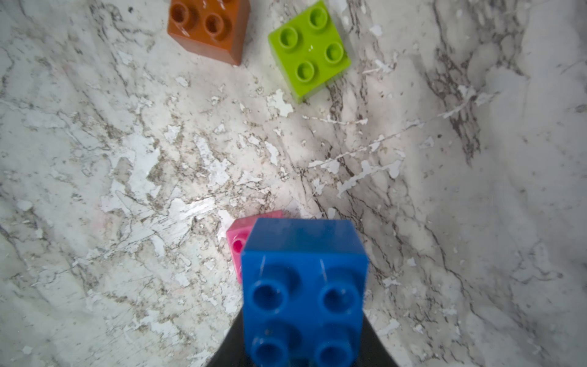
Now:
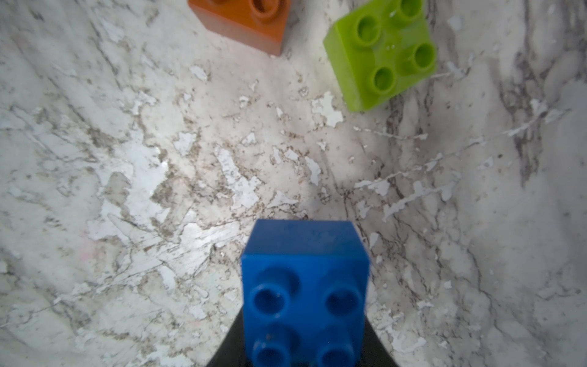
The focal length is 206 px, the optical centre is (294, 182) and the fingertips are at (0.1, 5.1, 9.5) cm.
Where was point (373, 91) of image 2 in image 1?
[298, 81]
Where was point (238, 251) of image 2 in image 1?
[215, 223]
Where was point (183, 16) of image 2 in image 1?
[171, 43]
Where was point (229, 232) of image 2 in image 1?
[207, 206]
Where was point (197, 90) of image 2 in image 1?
[180, 93]
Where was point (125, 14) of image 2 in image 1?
[133, 45]
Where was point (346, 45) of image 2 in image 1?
[276, 50]
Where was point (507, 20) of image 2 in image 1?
[421, 24]
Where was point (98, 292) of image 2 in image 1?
[105, 257]
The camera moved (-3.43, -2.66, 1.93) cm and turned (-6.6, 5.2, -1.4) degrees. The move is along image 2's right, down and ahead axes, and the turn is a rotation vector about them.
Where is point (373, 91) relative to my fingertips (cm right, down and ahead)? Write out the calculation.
In image 1: (298, 81)
Lens distortion: small
With the camera's turn undone = (298, 81) rotated by (6.6, -5.2, 1.4) degrees = (282, 49)
Shift in x = 282 - 373 = -91 px
Pixels from centre = 282 - 294 = -12 px
Depth = (focal length * move right - pixels from centre * move ahead) / shift = (206 * (-3.43) - (-12) * 1.93) / (-91) = (-706.58 - (-23.16)) / (-91) = -683.42 / (-91) = 7.5 cm
Right of the camera ≈ 2.9 cm
Down from the camera ≈ -3.1 cm
Offset = (right, down, depth) - fingertips = (2.9, -3.1, 7.5) - (0.1, 5.1, 9.5) = (2.8, -8.2, -2.0) cm
Between the fingers? no
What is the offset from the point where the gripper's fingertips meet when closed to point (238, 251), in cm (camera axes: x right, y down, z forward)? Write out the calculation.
In image 1: (215, 223)
Lens distortion: small
With the camera's turn undone = (215, 223) rotated by (6.6, -5.2, 1.4) degrees = (193, 198)
Shift in y = 198 - 251 = -53 px
Pixels from centre = 198 - 182 = 16 px
Depth = (focal length * move down - pixels from centre * move ahead) / shift = (206 * (-2.66) - 16 * 1.93) / (-53) = (-547.96 - 30.88) / (-53) = -578.84 / (-53) = 10.9 cm
Right of the camera ≈ -3.0 cm
Down from the camera ≈ 3.4 cm
Offset = (right, down, depth) - fingertips = (-3.0, 3.4, 10.9) - (0.1, 5.1, 9.5) = (-3.1, -1.7, 1.4) cm
Between the fingers? no
